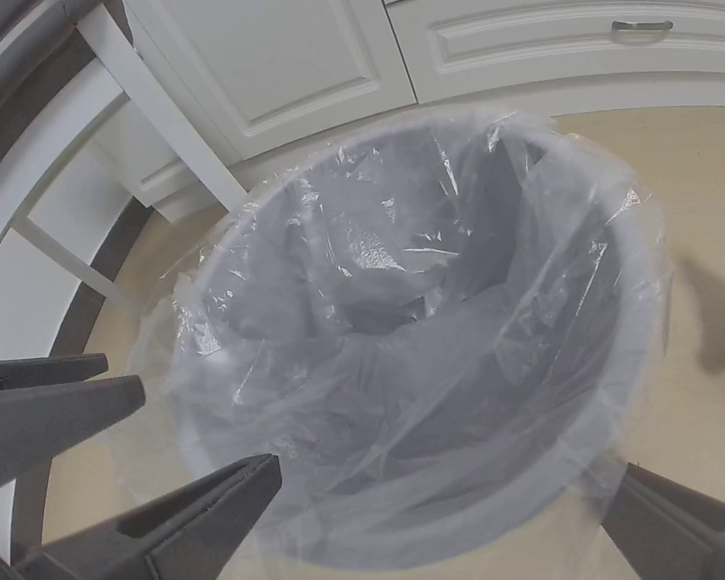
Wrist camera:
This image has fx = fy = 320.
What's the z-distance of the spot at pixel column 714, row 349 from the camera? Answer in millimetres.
About 210 mm from the camera.

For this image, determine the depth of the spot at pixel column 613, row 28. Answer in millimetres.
Around 324 mm.

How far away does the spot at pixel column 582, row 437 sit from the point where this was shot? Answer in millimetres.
Maybe 71 mm.

